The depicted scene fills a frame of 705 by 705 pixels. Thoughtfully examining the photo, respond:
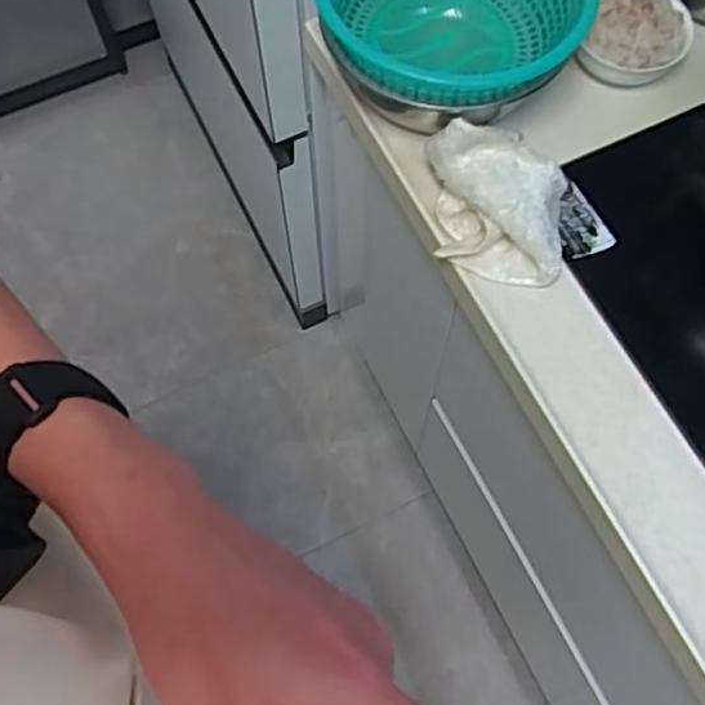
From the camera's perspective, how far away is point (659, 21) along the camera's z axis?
78.0 cm

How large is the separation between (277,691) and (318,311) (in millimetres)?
1331

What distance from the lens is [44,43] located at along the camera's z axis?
1855mm

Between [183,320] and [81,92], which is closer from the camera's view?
[183,320]

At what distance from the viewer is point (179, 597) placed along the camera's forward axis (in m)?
0.265

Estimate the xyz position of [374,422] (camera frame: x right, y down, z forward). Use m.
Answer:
(0.043, 0.136, 1.528)

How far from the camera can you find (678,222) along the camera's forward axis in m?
0.835

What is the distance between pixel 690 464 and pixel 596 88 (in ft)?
1.316

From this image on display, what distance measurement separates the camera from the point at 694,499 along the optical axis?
65.5cm

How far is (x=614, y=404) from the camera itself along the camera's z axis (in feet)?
2.233

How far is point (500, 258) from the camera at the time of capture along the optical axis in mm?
726

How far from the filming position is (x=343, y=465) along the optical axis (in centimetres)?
151.8

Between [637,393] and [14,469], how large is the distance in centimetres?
54.1

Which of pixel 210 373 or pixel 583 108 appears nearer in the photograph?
pixel 583 108

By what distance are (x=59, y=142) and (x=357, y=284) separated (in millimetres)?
828

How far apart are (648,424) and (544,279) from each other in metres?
0.156

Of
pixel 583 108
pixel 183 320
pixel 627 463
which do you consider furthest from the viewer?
pixel 183 320

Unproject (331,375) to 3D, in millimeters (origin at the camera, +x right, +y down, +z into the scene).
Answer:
(-43, 47, 1586)

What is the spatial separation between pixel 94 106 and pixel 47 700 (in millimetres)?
1752

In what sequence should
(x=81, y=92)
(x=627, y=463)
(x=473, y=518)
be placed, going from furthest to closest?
1. (x=81, y=92)
2. (x=473, y=518)
3. (x=627, y=463)

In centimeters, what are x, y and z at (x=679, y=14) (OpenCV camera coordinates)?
(33.6, -34.7, 78.9)

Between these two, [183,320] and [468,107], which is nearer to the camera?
[468,107]

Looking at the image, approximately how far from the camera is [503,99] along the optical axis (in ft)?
2.298
